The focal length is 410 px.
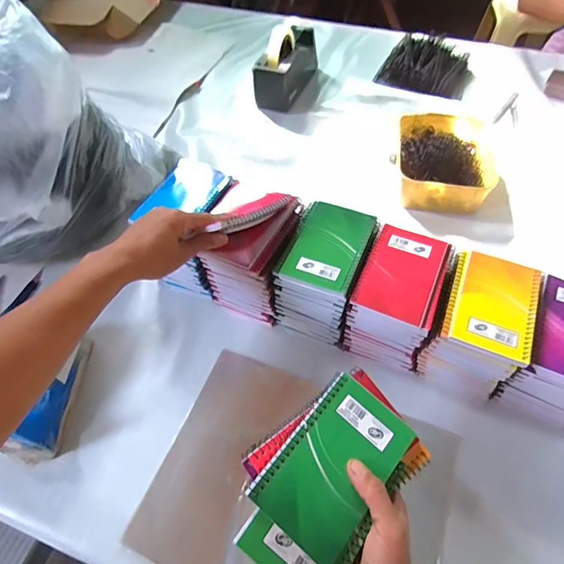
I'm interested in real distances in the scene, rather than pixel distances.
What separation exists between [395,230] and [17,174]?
0.462 meters

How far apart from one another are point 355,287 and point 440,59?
0.714m

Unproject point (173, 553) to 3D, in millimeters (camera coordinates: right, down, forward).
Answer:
(-124, 308, 470)

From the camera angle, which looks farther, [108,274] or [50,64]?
[50,64]

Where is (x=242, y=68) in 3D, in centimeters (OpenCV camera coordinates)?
(-9.6, -51.7, 100.3)

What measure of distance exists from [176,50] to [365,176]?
0.631 meters

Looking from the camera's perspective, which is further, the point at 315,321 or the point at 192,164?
the point at 192,164

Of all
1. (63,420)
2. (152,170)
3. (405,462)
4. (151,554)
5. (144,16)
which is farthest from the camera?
(144,16)

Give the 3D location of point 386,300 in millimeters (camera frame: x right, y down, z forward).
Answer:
(118, 21, 468)

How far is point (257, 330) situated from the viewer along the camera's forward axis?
600 mm

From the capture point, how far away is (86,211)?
62.4 centimetres

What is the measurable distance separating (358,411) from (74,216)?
49.3 cm

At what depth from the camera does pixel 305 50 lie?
910 millimetres

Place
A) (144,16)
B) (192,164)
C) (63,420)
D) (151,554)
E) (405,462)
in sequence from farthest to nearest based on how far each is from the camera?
1. (144,16)
2. (192,164)
3. (63,420)
4. (151,554)
5. (405,462)

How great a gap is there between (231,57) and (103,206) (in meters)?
0.598

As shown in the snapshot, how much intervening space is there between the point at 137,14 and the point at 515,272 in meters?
1.098

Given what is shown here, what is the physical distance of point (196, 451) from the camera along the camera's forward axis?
529 mm

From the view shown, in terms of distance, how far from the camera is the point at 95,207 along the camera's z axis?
0.638 m

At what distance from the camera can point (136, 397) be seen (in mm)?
556

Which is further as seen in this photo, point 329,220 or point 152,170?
point 152,170

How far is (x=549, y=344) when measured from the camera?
449 millimetres

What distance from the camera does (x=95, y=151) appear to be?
599 mm

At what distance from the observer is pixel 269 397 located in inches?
22.93
